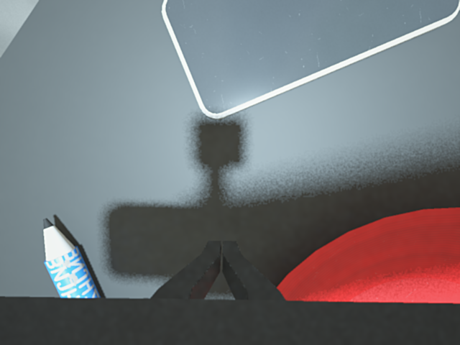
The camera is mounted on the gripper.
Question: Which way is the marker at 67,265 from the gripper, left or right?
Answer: Hmm, left.

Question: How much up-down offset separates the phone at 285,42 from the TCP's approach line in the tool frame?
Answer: A correction of 11.1 cm up.

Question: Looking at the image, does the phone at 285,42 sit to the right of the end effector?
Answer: yes

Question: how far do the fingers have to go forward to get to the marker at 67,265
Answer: The marker at 67,265: 0.6 cm.

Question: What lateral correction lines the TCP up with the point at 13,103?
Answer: 12.5 cm to the left, more or less.

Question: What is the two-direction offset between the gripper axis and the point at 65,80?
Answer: Roughly 9.2 cm to the left and 9.5 cm up.

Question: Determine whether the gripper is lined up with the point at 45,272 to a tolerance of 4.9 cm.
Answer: no

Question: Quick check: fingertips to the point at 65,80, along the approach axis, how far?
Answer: 1.9 cm ahead.

